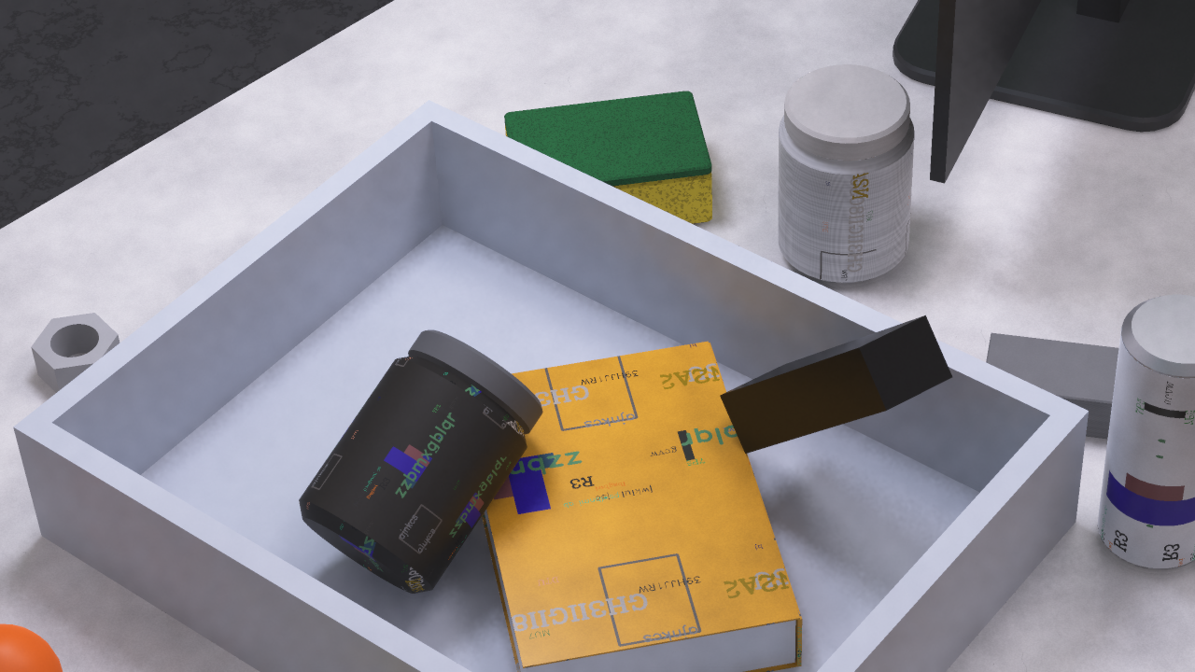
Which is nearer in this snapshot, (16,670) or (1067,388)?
(16,670)

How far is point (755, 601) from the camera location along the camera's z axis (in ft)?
4.094

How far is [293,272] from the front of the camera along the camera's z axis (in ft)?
4.605

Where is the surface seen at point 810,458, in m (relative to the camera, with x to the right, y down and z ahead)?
(0.105, 0.060, 1.359)

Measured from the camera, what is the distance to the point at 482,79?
62.77 inches

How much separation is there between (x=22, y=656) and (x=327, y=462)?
0.163 metres

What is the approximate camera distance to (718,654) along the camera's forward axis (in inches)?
49.18

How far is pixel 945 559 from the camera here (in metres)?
1.211

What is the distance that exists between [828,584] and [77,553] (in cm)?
36.0

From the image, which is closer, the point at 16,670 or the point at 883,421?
the point at 16,670

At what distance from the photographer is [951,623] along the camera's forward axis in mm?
1241

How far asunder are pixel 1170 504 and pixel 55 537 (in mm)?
529

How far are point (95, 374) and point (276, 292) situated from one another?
0.390ft

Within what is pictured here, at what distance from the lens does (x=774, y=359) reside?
138.0 centimetres

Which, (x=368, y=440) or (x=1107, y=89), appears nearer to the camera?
(x=368, y=440)

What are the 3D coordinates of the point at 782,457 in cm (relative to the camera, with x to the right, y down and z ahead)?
(9.1, 6.0, 136.0)

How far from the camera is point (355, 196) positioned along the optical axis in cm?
142.0
